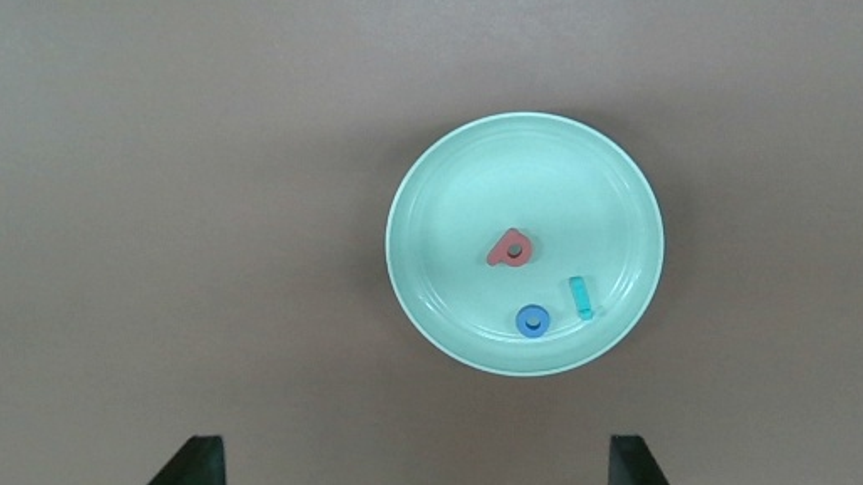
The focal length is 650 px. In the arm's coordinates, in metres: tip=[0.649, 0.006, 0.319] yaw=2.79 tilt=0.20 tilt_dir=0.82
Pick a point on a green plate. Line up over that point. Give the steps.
Green plate: at (539, 175)
Where the gripper would land: (481, 168)
Offset right in the picture ≈ 0.043 m
Offset up in the picture ≈ -0.006 m
Picture right, in the arm's axes = (cos(yaw), sin(yaw)) = (cos(2.79), sin(2.79)) = (-0.939, 0.344)
Picture up, in the arm's axes = (-sin(yaw), cos(yaw)) = (-0.344, -0.939)
Move = offset right * picture right + offset up * picture up = 0.043 * (-0.939, 0.344) + (-0.006) * (-0.344, -0.939) = (-0.038, 0.020) m
Goal = tip + move = (0.649, 0.006) + (-0.038, 0.020) = (0.611, 0.026) m
Length of the move = sqrt((-0.038)^2 + 0.020^2) = 0.043 m
Already lined up (within 0.02 m)? 0.043 >= 0.02, so no
